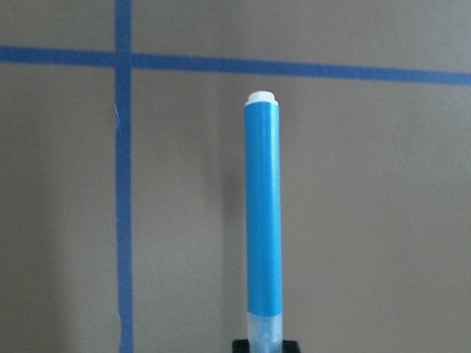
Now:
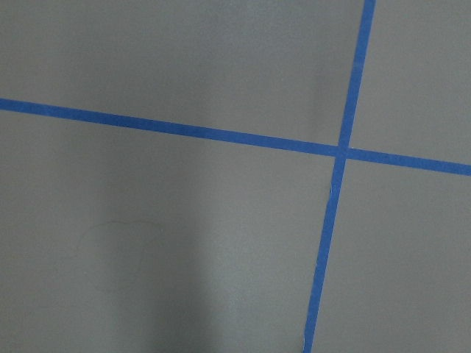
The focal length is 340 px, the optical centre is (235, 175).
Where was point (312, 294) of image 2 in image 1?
[122, 260]
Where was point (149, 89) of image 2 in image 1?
out of view
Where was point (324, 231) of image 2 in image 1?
[120, 172]
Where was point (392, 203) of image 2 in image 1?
[208, 121]
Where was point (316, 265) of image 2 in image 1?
[120, 220]
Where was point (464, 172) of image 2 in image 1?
[292, 69]
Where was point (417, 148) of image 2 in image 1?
[227, 42]
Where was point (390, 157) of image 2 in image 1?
[192, 57]
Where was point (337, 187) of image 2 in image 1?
[126, 107]
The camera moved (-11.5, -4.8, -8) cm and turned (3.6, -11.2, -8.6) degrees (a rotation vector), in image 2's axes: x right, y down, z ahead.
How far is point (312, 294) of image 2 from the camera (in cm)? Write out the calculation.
Match in image 1: (122, 260)
Lens distortion: small
With the camera's turn undone = (122, 260) rotated by (-3.6, 11.2, 8.6) degrees = (178, 266)
Parallax in x = 178 - 312 = -134 px
Pixels from centre = 178 - 235 = -57 px
Depth = (focal length × move right - pixels from centre × move ahead) / parallax = (340 × (-11.5) - (-57) × (-8)) / (-134) = (-3910 - 456) / (-134) = -4366 / (-134) = 32.6 cm
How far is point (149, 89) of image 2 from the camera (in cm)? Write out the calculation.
Match in image 1: out of view, so can't triangulate
Depth by eye ≈ 30.4 cm
